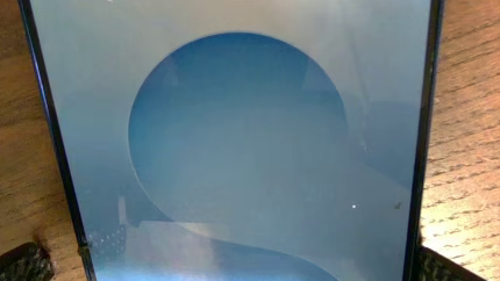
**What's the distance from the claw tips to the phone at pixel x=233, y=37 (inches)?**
about 2 in

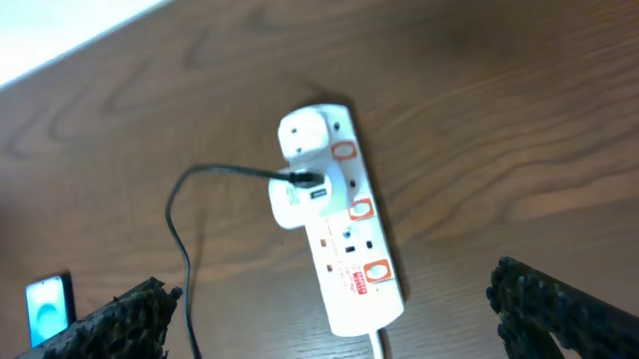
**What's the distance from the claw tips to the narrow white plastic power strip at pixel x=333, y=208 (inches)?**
about 6 in

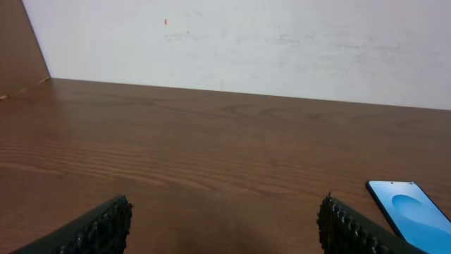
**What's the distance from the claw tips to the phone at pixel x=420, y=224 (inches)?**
about 12 in

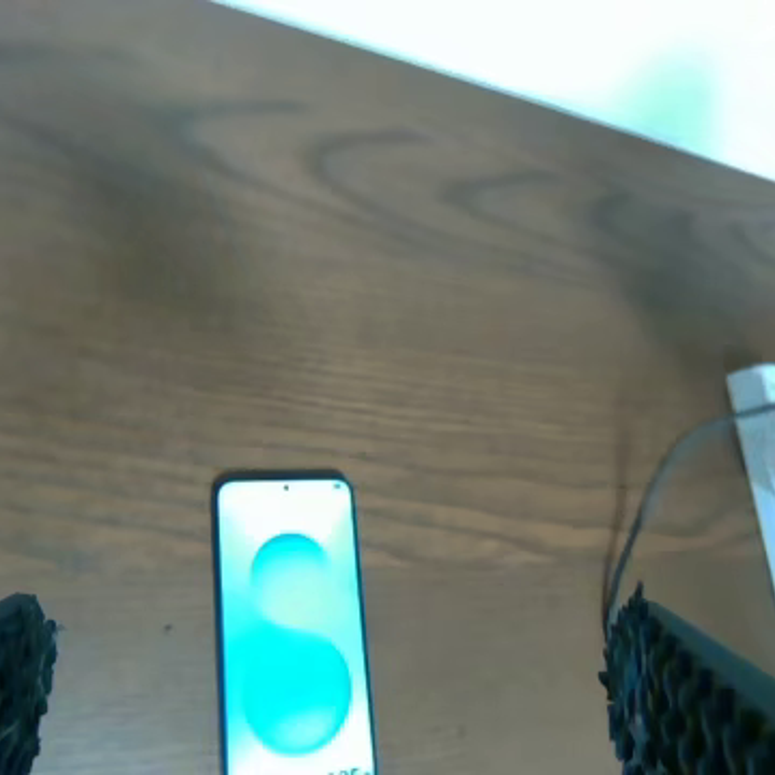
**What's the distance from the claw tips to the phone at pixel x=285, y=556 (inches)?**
about 10 in

